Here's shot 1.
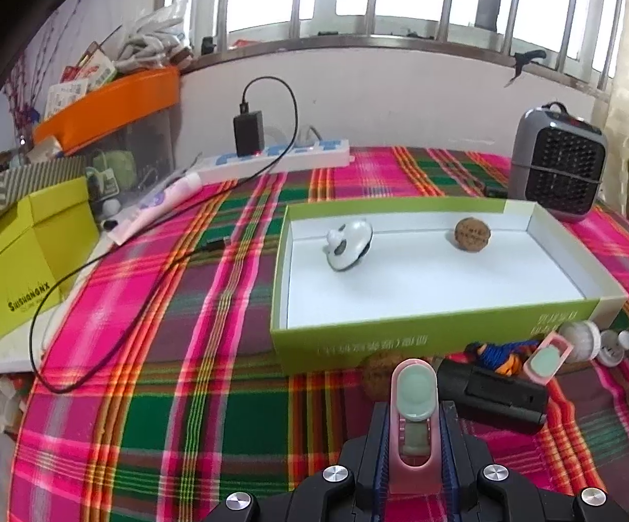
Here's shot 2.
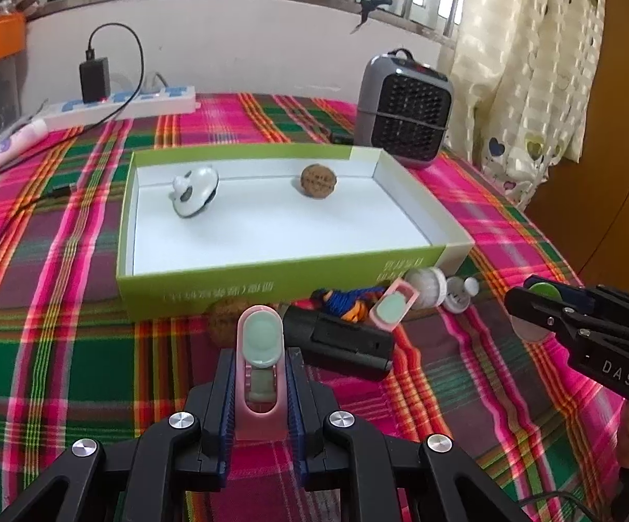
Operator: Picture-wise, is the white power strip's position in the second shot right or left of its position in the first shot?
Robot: left
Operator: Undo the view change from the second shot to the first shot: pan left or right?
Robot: right
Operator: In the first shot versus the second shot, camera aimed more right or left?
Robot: left
